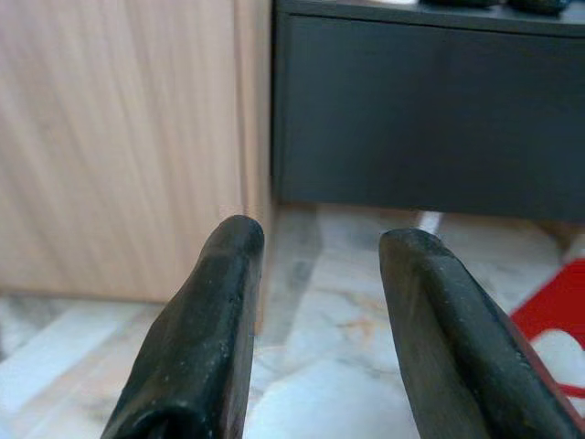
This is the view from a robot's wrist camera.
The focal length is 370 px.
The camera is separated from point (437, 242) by 0.087 metres.
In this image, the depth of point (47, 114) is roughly 0.458 metres.
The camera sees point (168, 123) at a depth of 0.454 metres.
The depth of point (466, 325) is 0.060 metres.
